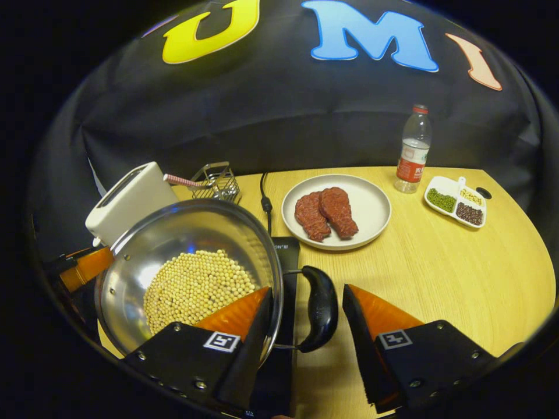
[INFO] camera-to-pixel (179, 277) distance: 0.214 m
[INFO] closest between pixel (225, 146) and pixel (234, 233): Pixel (234, 233)
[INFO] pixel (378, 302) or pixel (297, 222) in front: Pixel (378, 302)
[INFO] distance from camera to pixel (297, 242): 0.247 m
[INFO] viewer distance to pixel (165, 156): 0.460 m
